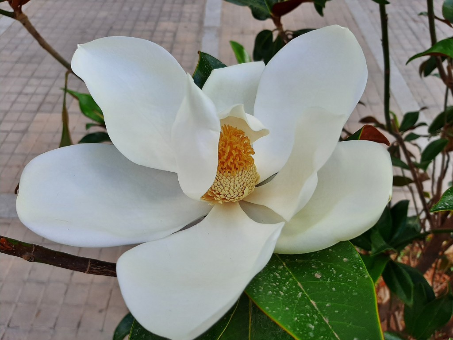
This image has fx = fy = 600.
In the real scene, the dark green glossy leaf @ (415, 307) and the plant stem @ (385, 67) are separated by 25.1cm, point to point.
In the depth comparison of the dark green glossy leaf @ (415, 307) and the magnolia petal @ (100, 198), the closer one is the magnolia petal.
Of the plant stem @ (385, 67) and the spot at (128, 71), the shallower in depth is the spot at (128, 71).
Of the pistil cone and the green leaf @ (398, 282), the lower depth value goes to the pistil cone.
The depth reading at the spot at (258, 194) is 40.2cm.
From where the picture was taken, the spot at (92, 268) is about 36.7cm away.
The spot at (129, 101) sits 37.8cm from the camera.
